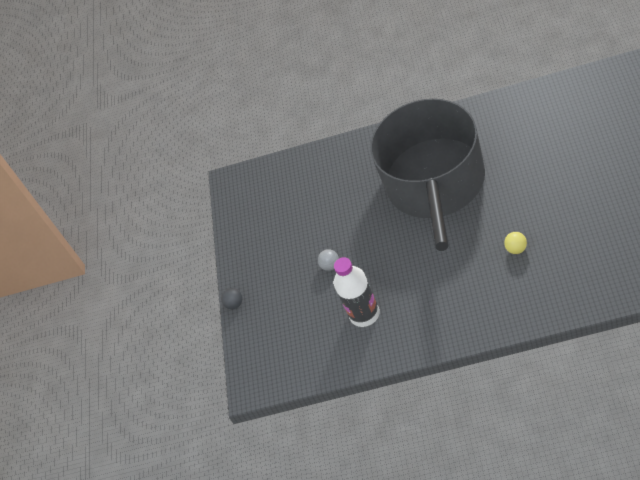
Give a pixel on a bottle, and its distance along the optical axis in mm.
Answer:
(355,293), 1974 mm

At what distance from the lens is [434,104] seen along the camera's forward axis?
2184mm

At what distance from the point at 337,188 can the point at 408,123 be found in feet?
0.62

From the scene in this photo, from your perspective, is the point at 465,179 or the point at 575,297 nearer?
the point at 575,297

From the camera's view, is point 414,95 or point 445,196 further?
point 414,95

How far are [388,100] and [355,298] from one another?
5.598ft

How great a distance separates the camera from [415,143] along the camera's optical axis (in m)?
2.27

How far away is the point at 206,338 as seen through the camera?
3.25 meters

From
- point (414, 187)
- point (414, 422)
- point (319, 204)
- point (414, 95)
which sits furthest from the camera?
point (414, 95)

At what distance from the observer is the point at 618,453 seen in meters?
2.73

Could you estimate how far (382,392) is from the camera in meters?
3.00

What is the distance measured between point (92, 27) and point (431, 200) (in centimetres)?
252.2

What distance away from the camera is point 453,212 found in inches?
84.65

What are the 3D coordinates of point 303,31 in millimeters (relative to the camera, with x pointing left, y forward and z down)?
(56, 3890, -706)

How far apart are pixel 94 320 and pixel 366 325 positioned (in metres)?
1.54

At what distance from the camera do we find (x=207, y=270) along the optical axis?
11.138 ft

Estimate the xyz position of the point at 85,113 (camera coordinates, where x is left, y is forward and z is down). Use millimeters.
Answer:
(805, 3948, -435)

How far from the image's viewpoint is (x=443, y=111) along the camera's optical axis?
219.1 centimetres
